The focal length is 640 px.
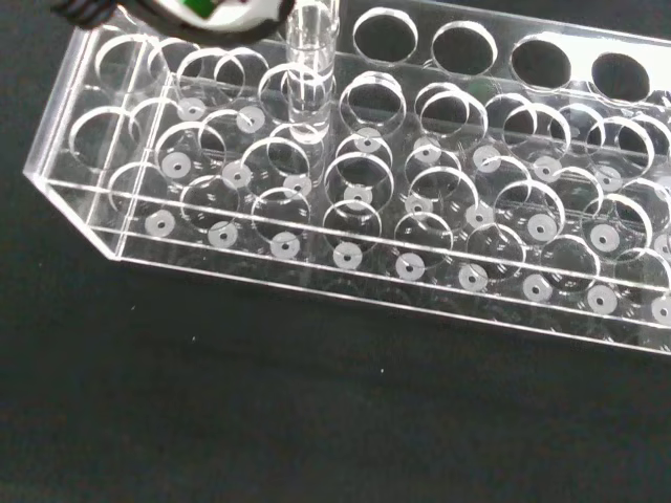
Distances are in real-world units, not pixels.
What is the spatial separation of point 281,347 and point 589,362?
11.4 cm

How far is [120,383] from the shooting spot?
228 millimetres

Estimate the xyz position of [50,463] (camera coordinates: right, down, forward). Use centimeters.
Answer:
(-9.7, 7.2, 21.9)

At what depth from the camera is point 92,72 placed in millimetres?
187

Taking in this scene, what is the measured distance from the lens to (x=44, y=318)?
23.4 centimetres

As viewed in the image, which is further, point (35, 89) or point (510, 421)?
point (35, 89)

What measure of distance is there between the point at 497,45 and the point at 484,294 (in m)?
0.090

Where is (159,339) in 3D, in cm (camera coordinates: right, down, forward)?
(-6.5, 3.1, 23.3)

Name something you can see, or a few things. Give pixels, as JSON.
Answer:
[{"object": "clear test tube", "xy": [310, 62]}, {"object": "clear rack", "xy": [347, 279]}]

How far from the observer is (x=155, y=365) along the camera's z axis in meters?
0.230

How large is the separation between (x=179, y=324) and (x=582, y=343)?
0.149m

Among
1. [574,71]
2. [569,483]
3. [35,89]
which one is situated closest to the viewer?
[574,71]

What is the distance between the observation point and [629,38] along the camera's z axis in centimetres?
19.6

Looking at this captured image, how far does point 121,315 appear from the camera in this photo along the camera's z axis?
9.27 inches

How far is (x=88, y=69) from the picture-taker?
185 mm

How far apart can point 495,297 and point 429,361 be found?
0.113 feet

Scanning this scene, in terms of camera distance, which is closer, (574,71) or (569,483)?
(574,71)

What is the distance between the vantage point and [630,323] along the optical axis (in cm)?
23.9
